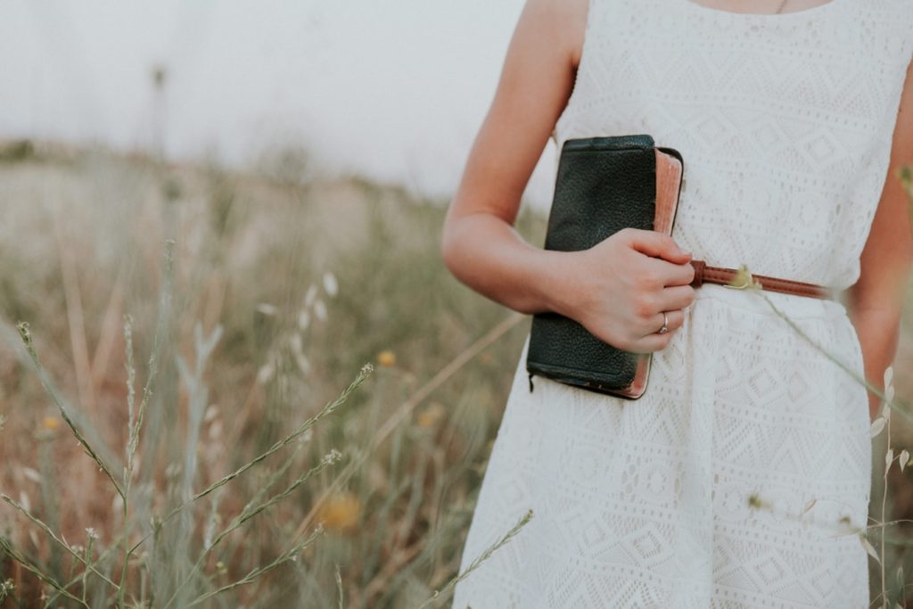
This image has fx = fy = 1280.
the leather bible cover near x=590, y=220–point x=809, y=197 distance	183 mm
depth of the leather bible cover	1058 mm
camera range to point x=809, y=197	1062 mm
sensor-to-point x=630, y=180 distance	1019 mm
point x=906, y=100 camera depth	1126 mm
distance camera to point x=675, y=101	1064 mm
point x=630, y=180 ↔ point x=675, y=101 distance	94 mm
